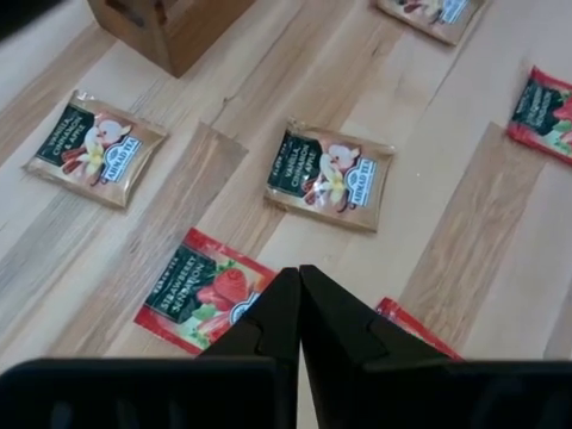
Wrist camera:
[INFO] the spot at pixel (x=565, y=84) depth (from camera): 0.30 metres
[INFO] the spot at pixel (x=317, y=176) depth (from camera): 0.26 metres
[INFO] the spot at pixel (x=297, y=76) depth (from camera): 0.28 metres
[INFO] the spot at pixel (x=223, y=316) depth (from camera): 0.23 metres
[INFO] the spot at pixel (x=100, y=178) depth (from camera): 0.24 metres
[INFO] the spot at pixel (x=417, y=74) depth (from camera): 0.29 metres
